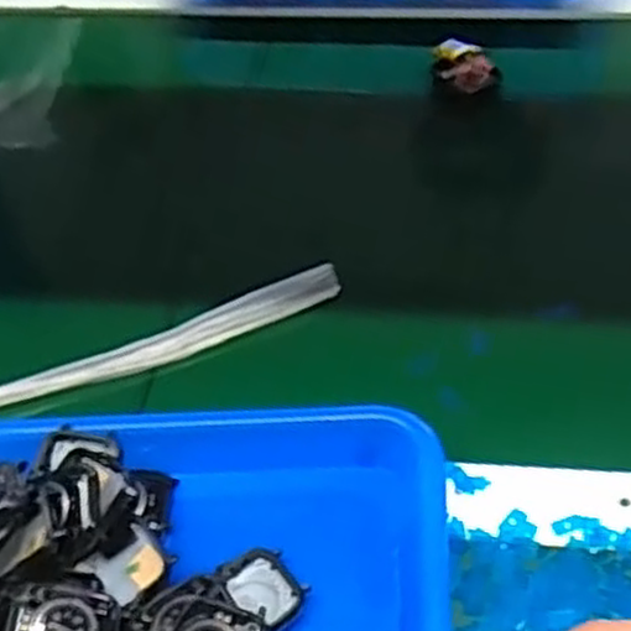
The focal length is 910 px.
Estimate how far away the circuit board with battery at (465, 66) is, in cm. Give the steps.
Edge pixels: (431, 70), (499, 70)
True size ≈ 4.7 cm
Size in the image = 499 - 431 = 68 px
Depth = focal length × true size / size in the image = 910 × 4.7 / 68 = 62.9 cm
